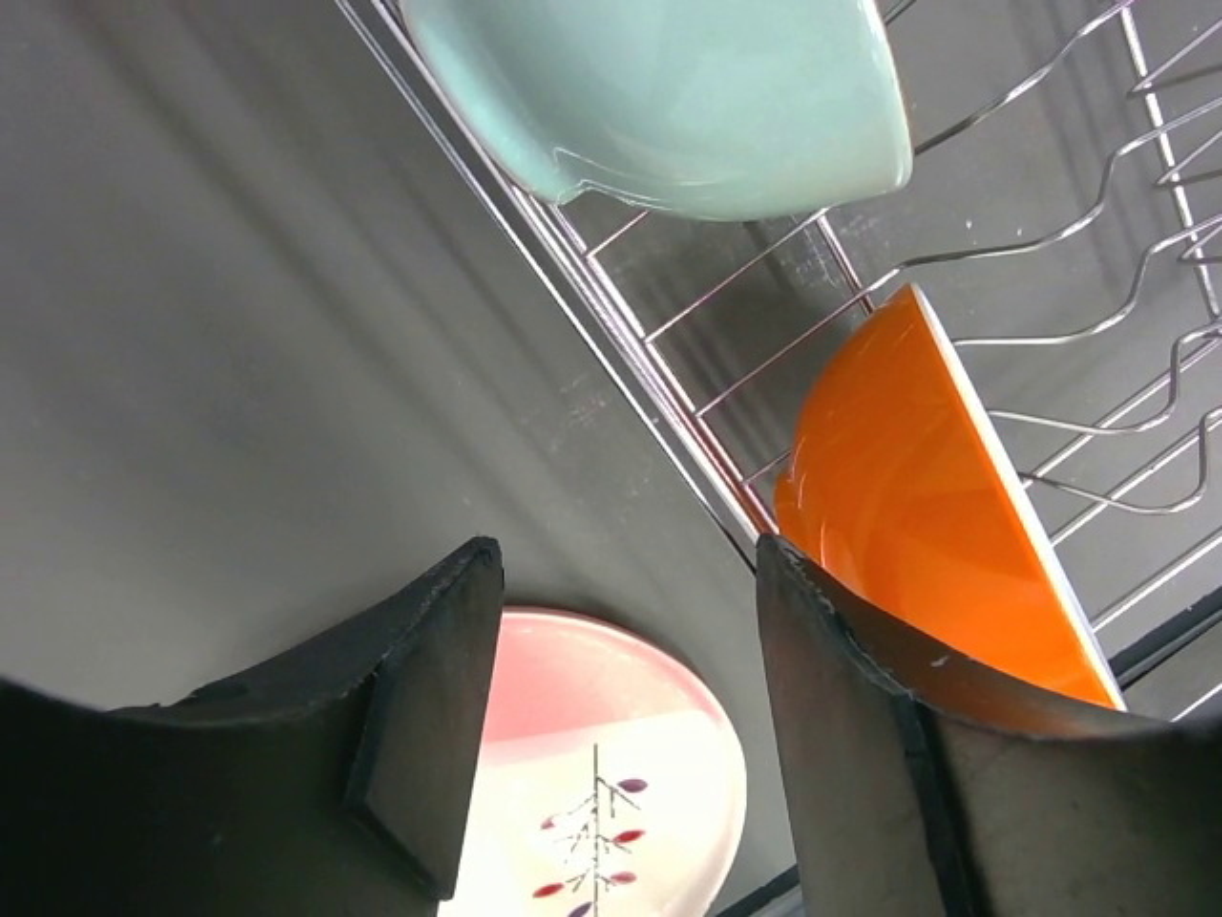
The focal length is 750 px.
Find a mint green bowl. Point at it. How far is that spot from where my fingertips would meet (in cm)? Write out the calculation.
Where the fingertips would meet: pixel (625, 556), depth ≈ 14.9 cm
Mint green bowl: pixel (711, 109), depth ≈ 10.8 cm
Ahead = object depth − fingertip depth = 10.8 − 14.9 = -4.1 cm
Right of the fingertips ≈ 1.2 cm
Down from the fingertips ≈ -7.0 cm
Straight-line distance = √(ahead² + right² + down²) = √((-4.1)² + 1.2² + (-7.0)²) = 8.2 cm
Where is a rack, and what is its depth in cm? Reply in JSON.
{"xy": [715, 319], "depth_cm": 24.5}
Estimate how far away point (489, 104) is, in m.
0.12
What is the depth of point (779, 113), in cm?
10.7
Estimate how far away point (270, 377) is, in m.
0.22
